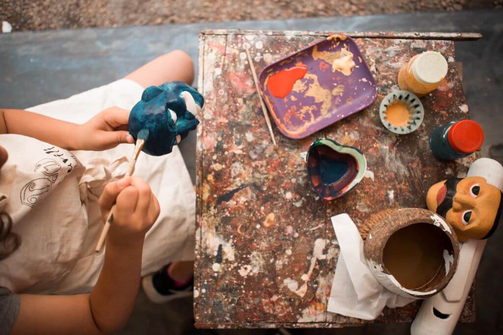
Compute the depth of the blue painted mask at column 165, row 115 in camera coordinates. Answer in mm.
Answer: 481mm
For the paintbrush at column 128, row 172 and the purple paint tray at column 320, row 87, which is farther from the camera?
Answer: the purple paint tray
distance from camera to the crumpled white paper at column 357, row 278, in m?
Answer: 0.54m
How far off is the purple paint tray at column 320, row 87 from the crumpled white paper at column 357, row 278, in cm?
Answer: 28cm
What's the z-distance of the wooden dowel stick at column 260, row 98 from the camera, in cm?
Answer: 59cm
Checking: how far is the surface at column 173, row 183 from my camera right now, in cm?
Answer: 65cm
